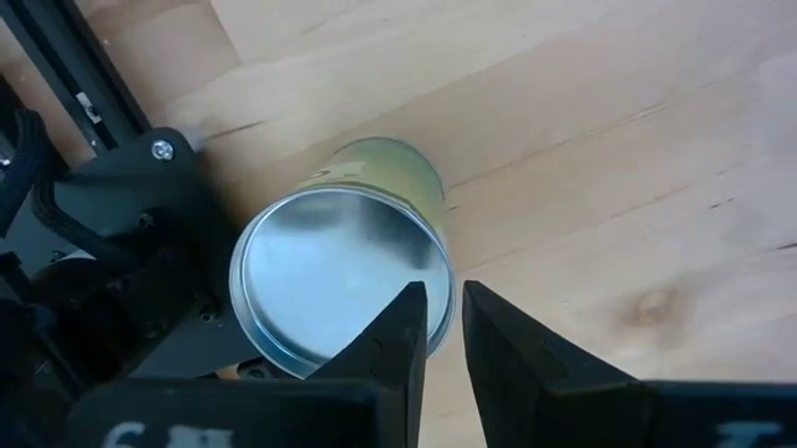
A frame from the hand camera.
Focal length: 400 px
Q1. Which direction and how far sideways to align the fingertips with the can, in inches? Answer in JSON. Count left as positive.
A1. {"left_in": 1.1}

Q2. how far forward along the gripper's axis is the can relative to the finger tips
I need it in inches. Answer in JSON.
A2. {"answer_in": 0.6}

